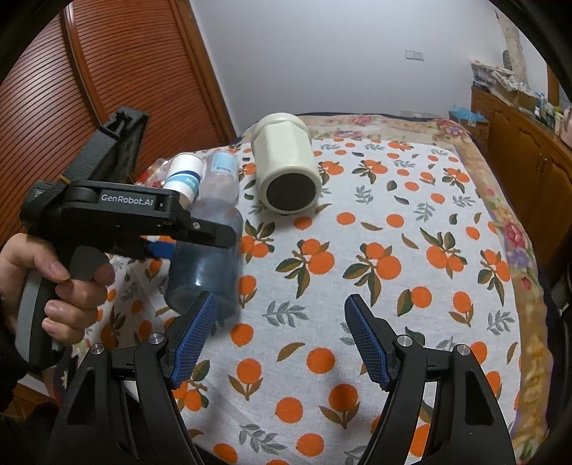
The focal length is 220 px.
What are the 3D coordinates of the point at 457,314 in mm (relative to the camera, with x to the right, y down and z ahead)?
(151, 66, 133)

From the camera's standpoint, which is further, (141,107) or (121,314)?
(141,107)

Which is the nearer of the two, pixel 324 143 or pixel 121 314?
pixel 121 314

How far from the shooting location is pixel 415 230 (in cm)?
20.4

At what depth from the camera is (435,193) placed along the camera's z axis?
233mm

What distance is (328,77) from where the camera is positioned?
163.5 cm

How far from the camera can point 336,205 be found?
257mm

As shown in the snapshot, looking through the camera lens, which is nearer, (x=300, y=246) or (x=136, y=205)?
(x=136, y=205)

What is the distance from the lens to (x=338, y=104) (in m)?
1.821

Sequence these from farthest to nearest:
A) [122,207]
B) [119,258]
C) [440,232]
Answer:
[119,258] → [440,232] → [122,207]

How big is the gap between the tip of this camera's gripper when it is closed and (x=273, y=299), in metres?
0.066

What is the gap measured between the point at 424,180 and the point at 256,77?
7.350 feet

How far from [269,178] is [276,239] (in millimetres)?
66

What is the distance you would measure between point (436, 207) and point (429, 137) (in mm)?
996

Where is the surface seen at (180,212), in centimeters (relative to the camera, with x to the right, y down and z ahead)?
(-6.5, -1.6, 13.2)

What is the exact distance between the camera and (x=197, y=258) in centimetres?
16.5

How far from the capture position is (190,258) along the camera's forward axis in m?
0.164

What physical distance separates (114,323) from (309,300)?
0.786ft

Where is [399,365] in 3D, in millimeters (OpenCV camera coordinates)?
(43, 47, 62)

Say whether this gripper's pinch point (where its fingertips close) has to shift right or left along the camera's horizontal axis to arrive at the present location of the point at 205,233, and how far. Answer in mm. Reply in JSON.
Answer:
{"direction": "left", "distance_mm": 56}

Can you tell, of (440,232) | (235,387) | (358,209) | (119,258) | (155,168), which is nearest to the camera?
(235,387)

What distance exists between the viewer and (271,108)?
6.749 ft

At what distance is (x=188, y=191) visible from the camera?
301 mm

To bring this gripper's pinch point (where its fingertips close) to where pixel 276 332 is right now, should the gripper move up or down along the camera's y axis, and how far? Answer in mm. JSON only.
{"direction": "down", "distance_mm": 42}

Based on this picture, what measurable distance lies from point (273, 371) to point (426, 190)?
0.275 metres

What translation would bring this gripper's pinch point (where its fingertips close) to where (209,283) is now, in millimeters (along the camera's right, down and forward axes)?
(-54, -2, 26)

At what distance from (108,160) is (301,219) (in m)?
0.207
